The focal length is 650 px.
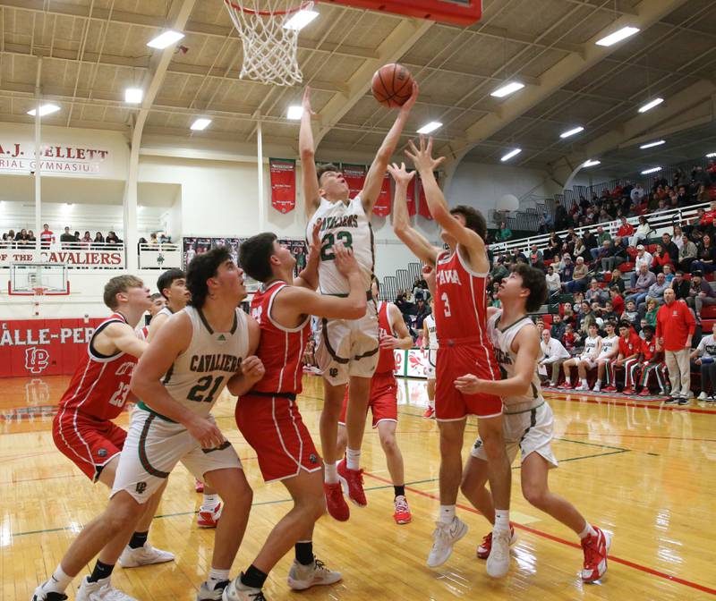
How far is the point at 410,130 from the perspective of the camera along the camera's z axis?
2314 centimetres

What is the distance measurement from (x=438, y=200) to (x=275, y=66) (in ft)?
31.4

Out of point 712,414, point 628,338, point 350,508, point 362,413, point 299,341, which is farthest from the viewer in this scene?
point 628,338

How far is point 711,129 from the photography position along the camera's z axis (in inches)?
935

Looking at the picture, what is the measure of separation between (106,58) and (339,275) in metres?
16.6

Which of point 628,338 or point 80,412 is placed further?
point 628,338

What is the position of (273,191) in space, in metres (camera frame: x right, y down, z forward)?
(-3.13, -4.03, 24.12)

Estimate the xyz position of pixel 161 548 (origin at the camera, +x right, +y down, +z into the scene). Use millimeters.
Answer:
(-1316, 1664, 4363)

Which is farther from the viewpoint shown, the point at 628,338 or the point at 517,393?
the point at 628,338

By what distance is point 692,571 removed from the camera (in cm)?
362

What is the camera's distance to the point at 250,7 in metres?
14.9

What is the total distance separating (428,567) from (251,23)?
1213 cm

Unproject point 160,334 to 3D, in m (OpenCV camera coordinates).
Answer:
(-0.93, 0.16, 3.07)

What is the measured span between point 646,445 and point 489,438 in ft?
15.2

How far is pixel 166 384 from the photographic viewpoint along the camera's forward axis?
324cm

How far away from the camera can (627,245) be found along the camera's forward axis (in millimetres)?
17531

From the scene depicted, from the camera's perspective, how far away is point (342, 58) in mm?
18578

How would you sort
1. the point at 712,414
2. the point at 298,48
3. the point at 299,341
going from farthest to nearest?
1. the point at 298,48
2. the point at 712,414
3. the point at 299,341

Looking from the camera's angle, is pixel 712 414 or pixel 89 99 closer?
pixel 712 414

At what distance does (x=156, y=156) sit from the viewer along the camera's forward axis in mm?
22812

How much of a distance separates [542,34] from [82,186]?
1578 cm

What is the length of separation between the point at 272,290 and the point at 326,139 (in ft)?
70.9

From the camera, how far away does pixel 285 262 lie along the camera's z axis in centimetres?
359
